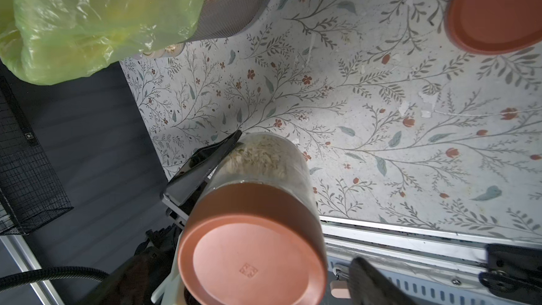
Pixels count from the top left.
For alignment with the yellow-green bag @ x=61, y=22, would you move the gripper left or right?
left
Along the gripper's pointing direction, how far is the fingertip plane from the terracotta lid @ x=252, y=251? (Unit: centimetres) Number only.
1.0
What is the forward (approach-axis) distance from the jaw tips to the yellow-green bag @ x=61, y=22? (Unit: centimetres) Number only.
8.0
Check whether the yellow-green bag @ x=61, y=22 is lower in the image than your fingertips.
no
